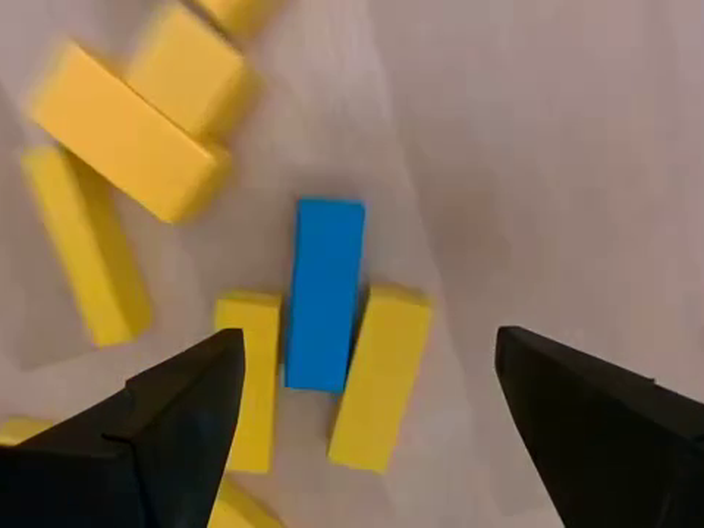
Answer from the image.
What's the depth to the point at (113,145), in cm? 15.3
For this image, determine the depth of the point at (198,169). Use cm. 15.5
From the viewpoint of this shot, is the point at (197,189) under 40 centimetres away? yes
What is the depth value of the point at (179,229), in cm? 18.9
